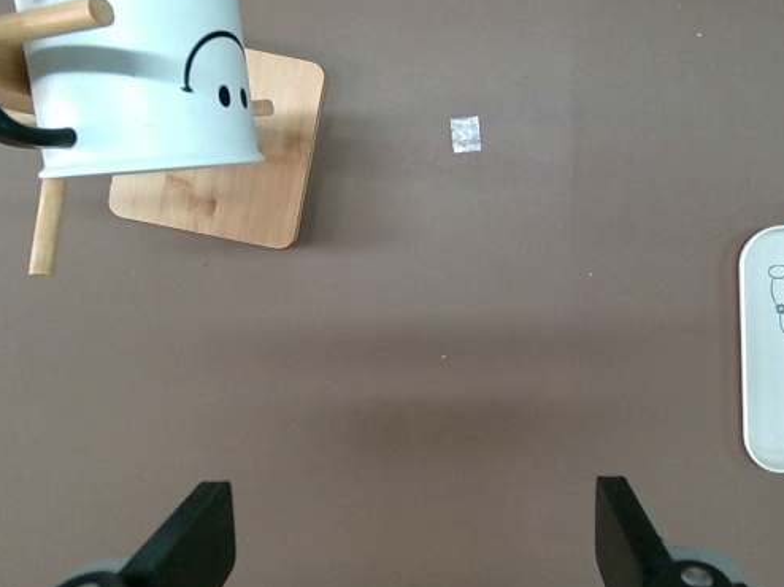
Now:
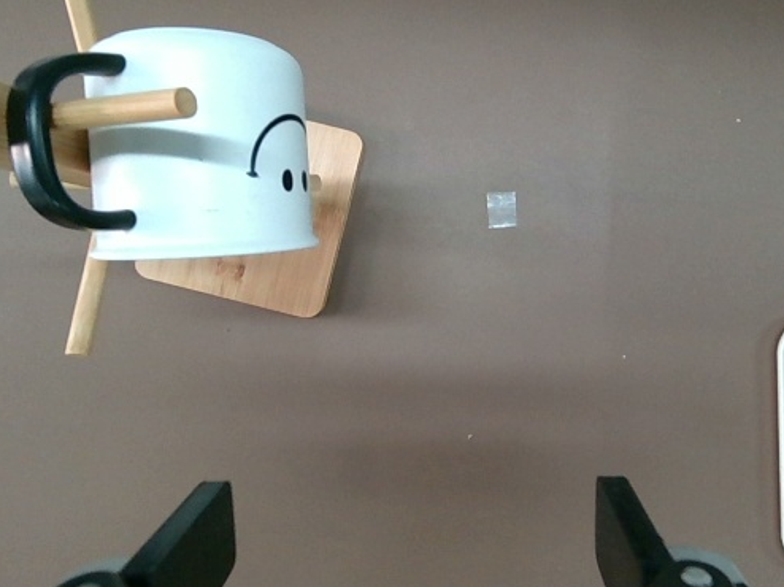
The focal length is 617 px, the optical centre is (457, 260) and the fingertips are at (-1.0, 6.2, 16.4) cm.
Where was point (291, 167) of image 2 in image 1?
[227, 83]
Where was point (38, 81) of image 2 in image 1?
out of view
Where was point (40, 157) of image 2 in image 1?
out of view
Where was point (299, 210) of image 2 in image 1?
[239, 126]
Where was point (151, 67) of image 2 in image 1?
out of view
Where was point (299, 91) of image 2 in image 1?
[232, 8]
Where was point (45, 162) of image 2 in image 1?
out of view
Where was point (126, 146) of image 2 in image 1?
[60, 66]
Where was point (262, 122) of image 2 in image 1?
[193, 38]
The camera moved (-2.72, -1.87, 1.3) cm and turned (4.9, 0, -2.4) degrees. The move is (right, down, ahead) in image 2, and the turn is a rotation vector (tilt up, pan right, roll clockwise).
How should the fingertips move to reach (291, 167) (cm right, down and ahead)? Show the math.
Same point in image 1: (227, 83)
Lens distortion: small
Corrected for the turn = (227, 83) rotated by (-4.9, 0, 2.4) degrees = (238, 130)
Disparity in x = 238 - 291 = -53 px
Pixels from centre = 238 - 457 = -219 px
Depth = (focal length * move right - pixels from centre * move ahead) / disparity = (617 * (-2.72) - (-219) * 1.3) / (-53) = (-1678.24 - (-284.7)) / (-53) = -1393.54 / (-53) = 26.3 cm
Right of the camera = (x - centre x) * depth / focal length = (291 - 457) * 26.3 / 617 = -7.1 cm
Down from the camera = (y - centre y) * depth / focal length = (167 - 260) * 26.3 / 617 = -4.0 cm
Offset = (right, down, depth) - fingertips = (-7.1, -4.0, 26.3) - (-1.0, 6.2, 16.4) = (-6.1, -10.2, 9.9) cm
Between the fingers? no
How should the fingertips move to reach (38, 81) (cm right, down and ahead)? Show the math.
Same point in image 1: out of view, so can't triangulate
Estimated depth: about 20.0 cm
Right of the camera: about -13.7 cm
Down from the camera: about -5.9 cm
Offset = (right, down, depth) - fingertips = (-13.7, -5.9, 20.0) - (-1.0, 6.2, 16.4) = (-12.7, -12.1, 3.6) cm
Between the fingers? no
